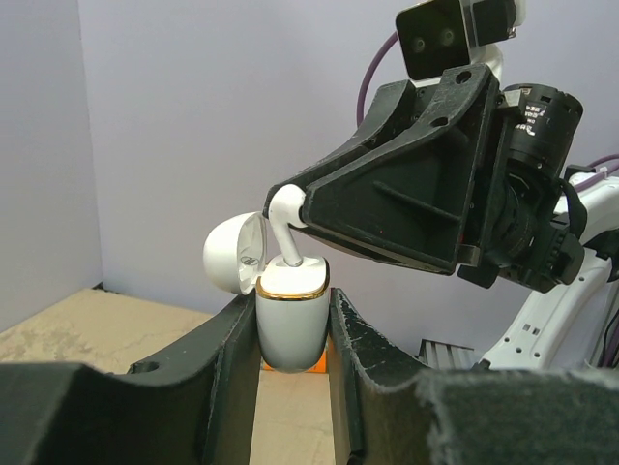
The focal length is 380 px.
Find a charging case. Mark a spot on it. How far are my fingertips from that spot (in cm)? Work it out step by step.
Where the fingertips would meet: pixel (294, 298), depth ≈ 14.8 cm
Charging case: pixel (291, 294), depth ≈ 10.9 cm
Forward = object depth - fingertip depth = 10.9 - 14.8 = -3.9 cm
Right of the fingertips ≈ 0.1 cm
Down from the fingertips ≈ -0.7 cm
Distance = sqrt(forward^2 + right^2 + down^2) = sqrt((-3.9)^2 + 0.1^2 + (-0.7)^2) = 4.0 cm
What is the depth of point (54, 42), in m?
0.664
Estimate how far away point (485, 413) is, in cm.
3.1
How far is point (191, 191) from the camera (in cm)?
76.2
